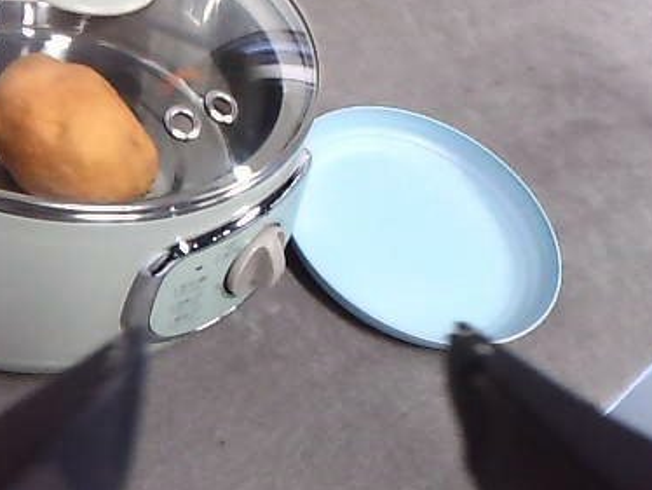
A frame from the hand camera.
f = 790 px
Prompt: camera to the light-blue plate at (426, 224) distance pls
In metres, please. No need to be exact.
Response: About 0.54 m.

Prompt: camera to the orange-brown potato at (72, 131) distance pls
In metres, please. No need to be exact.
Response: About 0.36 m.

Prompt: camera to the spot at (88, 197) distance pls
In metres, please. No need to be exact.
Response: About 0.37 m.

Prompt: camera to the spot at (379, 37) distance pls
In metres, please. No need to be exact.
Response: About 0.68 m.

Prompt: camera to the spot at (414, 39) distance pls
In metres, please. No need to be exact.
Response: About 0.70 m.

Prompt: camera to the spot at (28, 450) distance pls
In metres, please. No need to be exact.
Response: About 0.09 m.

